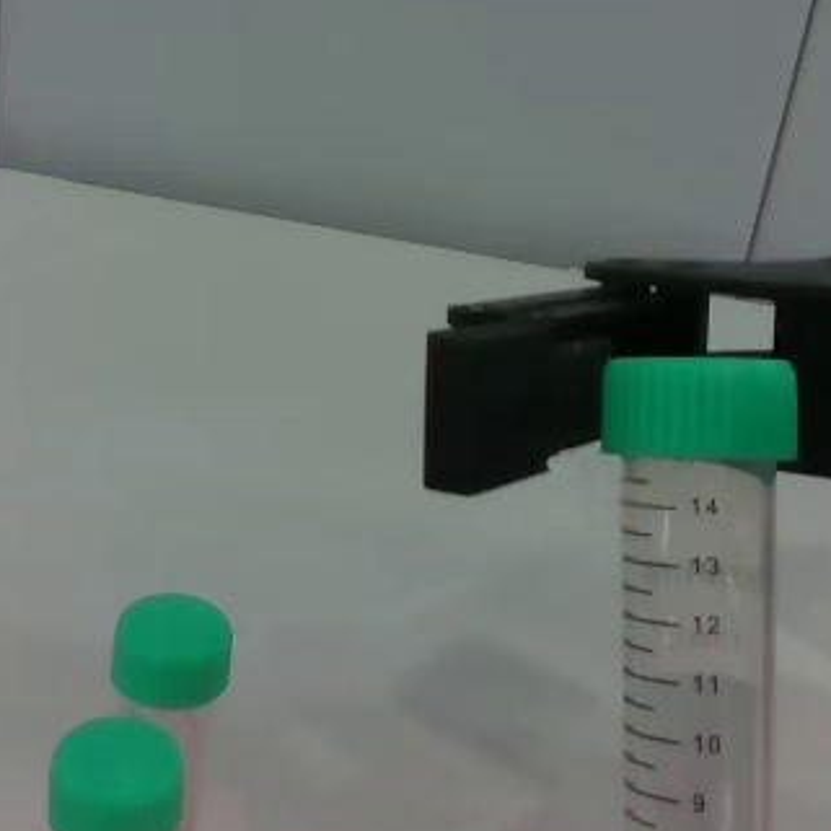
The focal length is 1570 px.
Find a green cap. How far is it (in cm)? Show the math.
Position in the image: (174, 640)
Edge pixels: (114, 646), (230, 658)
Size in pixels = √((230 − 114)² + (658 − 646)²) = 117 px
Physical size ≈ 2.0 cm
Depth = focal length × physical size / size in pixels = 1570 × 2.0 / 117 = 26.8 cm
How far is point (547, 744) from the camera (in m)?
0.441
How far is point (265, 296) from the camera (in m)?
0.687
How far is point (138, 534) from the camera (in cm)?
50.6
